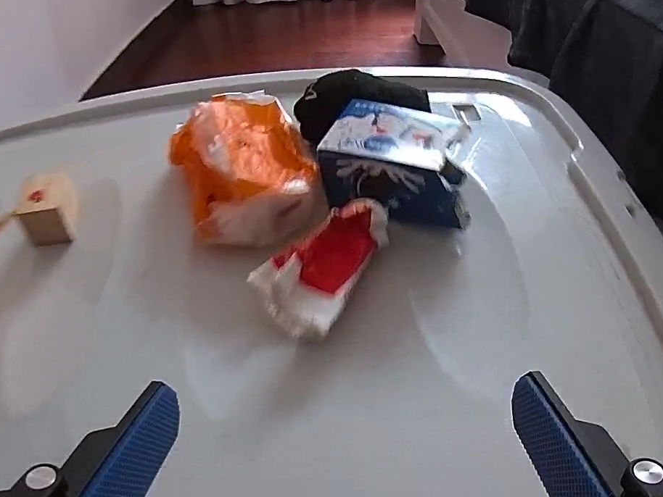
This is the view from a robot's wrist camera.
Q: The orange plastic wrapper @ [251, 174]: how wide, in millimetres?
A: The orange plastic wrapper @ [251, 174] is approximately 73 millimetres in width.
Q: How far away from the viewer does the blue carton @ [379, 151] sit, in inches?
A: The blue carton @ [379, 151] sits 9.0 inches from the camera.
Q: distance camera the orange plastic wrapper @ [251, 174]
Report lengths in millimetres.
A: In this image, the depth of the orange plastic wrapper @ [251, 174] is roughly 238 millimetres.
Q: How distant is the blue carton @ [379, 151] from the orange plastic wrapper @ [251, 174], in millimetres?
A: From the orange plastic wrapper @ [251, 174] to the blue carton @ [379, 151] it is 71 millimetres.
